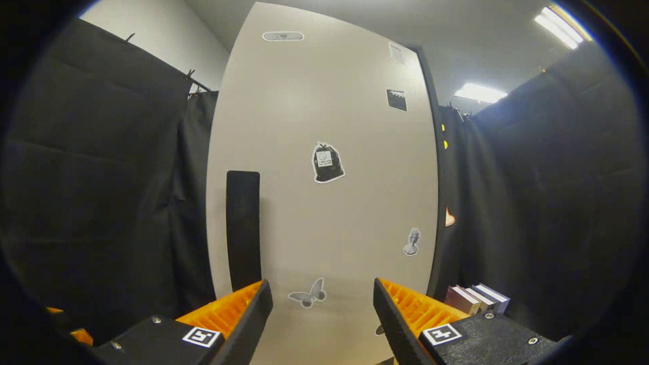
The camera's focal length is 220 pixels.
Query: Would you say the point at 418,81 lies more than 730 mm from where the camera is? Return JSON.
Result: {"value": false}
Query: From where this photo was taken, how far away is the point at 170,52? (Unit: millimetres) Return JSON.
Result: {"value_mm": 1222}
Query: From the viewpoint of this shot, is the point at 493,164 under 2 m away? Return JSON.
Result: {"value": true}
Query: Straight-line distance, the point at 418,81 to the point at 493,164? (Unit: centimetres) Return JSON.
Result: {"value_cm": 90.9}
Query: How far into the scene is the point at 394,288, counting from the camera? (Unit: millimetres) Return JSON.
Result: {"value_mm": 122}
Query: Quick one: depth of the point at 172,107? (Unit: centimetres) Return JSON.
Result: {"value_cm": 89.3}
